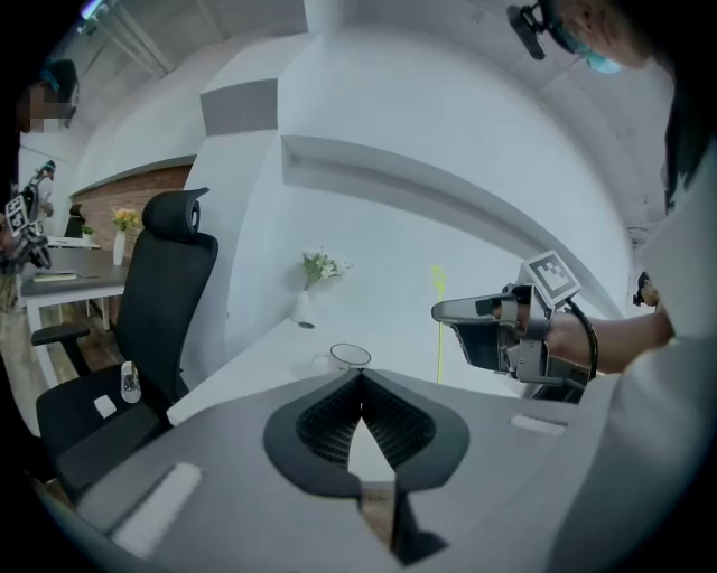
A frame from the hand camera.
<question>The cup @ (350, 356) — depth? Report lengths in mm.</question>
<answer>around 299 millimeters</answer>
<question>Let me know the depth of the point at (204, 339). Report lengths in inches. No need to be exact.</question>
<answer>around 20 inches</answer>
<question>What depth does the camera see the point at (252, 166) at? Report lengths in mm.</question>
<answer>around 474 millimeters</answer>
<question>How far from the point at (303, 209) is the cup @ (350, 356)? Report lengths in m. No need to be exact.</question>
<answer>around 0.63 meters</answer>
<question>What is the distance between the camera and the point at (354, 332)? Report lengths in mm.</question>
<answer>around 719 millimeters</answer>
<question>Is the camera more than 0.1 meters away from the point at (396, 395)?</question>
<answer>no</answer>
